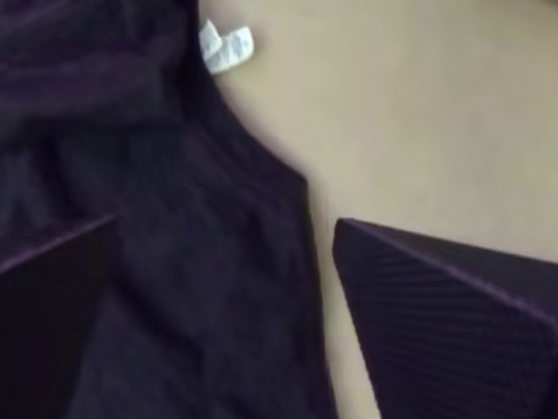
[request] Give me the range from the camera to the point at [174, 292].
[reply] 24.7 cm
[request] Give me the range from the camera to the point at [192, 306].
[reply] 24.4 cm
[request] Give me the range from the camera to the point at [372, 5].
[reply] 24.9 cm
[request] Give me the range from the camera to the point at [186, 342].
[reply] 24.3 cm
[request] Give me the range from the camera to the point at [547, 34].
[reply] 23.4 cm
